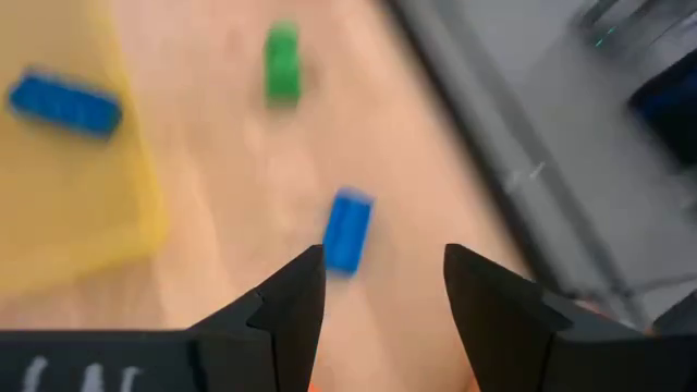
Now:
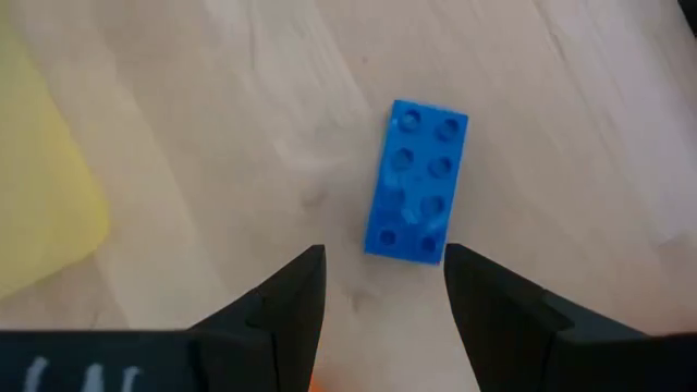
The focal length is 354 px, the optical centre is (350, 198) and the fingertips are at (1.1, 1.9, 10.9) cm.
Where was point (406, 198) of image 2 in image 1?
[341, 240]
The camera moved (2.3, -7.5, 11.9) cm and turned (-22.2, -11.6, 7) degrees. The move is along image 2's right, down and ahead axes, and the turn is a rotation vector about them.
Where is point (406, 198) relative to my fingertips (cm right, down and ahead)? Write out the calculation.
Match in image 1: (341, 240)
Lens distortion: small
With the camera's turn undone = (341, 240) rotated by (22.2, 11.6, -7) degrees = (412, 96)
Parallax in y = 96 - 198 = -102 px
Pixels from centre = 96 - 198 = -102 px
Depth = (focal length * move down - pixels from centre * move ahead) / parallax = (354 * (-7.5) - (-102) * 11.9) / (-102) = (-2655 - (-1213.8)) / (-102) = -1441.2 / (-102) = 14.1 cm
Right of the camera = (x - centre x) * depth / focal length = (406 - 350) * 14.1 / 354 = 2.2 cm
Down from the camera = (y - centre y) * depth / focal length = (198 - 198) * 14.1 / 354 = 0.0 cm
Offset = (right, down, depth) - fingertips = (2.2, 0.0, 14.1) - (1.1, 1.9, 10.9) = (1.1, -1.9, 3.2) cm
Would closing now pinch that exact spot? no
